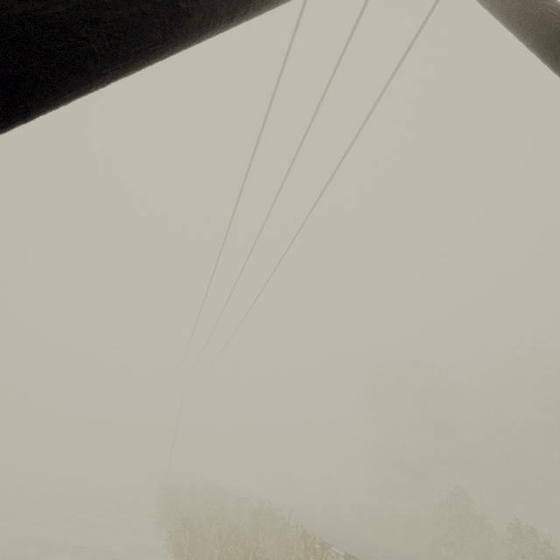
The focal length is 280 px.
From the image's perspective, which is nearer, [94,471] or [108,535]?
[108,535]

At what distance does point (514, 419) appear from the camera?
1198 inches

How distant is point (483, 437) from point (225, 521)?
3118cm

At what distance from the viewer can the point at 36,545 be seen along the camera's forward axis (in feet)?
43.6

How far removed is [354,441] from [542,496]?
3208 centimetres

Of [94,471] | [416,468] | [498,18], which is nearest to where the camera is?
[498,18]

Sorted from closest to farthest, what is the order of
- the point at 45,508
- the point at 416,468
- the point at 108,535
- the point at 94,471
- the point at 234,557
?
the point at 234,557, the point at 108,535, the point at 45,508, the point at 416,468, the point at 94,471

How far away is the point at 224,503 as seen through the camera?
1709 cm

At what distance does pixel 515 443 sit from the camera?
103ft

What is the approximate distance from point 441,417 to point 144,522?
93.5 feet

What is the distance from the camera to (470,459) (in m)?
28.0

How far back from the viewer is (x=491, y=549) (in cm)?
1648

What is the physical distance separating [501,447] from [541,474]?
3495mm

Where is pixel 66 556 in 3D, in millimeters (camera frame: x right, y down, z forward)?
(-9458, 12255, 12430)

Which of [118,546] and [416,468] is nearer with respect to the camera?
[118,546]

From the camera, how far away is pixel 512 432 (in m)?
31.4

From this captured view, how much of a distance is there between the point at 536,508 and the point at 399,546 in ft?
65.5

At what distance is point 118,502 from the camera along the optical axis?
2553cm

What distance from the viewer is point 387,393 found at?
3444 centimetres

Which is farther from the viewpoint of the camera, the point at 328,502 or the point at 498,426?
the point at 328,502

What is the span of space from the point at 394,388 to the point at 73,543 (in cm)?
3152

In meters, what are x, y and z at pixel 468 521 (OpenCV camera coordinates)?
(11.65, 14.95, 17.30)
